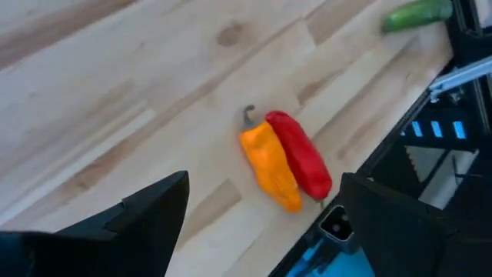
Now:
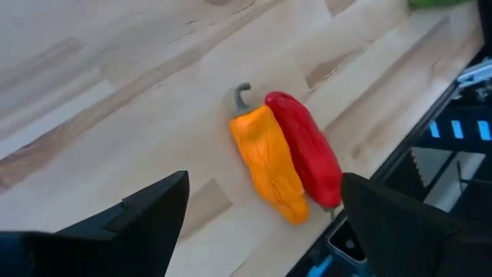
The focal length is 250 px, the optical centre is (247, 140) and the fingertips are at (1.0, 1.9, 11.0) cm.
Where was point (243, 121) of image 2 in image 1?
[250, 134]
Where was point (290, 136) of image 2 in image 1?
[285, 144]
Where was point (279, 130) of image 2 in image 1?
[277, 140]
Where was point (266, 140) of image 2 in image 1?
[267, 148]
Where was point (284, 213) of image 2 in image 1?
[283, 204]
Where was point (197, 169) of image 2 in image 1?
[215, 171]
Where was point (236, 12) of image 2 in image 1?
[242, 50]
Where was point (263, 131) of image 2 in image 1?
[265, 141]
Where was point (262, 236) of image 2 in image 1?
[266, 223]
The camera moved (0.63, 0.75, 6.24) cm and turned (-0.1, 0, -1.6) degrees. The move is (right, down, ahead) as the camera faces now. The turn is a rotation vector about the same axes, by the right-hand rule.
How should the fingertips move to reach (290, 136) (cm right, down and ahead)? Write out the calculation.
In image 1: (285, 144)
Lens distortion: small
Without the rotation = (285, 144) rotated by (0.1, 0, 1.6) degrees = (285, 145)
Parallax in y = 145 - 136 = 9 px, too small to triangulate
Estimated depth ~ 20.4 cm
Right of the camera = (x - centre x) * depth / focal length = (290 - 247) * 20.4 / 250 = 3.5 cm
Down from the camera = (y - centre y) * depth / focal length = (136 - 140) * 20.4 / 250 = -0.3 cm
Offset = (right, down, depth) - fingertips = (3.5, -0.3, 20.4) - (1.0, 1.9, 11.0) = (2.5, -2.2, 9.4) cm
If I closed now, would that point be between the fingertips? no
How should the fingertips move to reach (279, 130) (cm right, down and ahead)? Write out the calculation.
In image 1: (277, 140)
Lens distortion: small
Without the rotation = (277, 140) rotated by (0.1, 0, 1.6) degrees = (277, 140)
Parallax in y = 140 - 130 = 10 px
Pixels from centre = 140 - 140 = 0 px
Depth = (focal length * move down - pixels from centre * move ahead) / parallax = (250 * 0.75 - 0 * 6.24) / 10 = (187.5 - 0) / 10 = 187.5 / 10 = 18.8 cm
Right of the camera = (x - centre x) * depth / focal length = (279 - 247) * 18.8 / 250 = 2.4 cm
Down from the camera = (y - centre y) * depth / focal length = (130 - 140) * 18.8 / 250 = -0.8 cm
Offset = (right, down, depth) - fingertips = (2.4, -0.8, 18.8) - (1.0, 1.9, 11.0) = (1.4, -2.7, 7.8) cm
If I closed now, would that point be between the fingertips? no
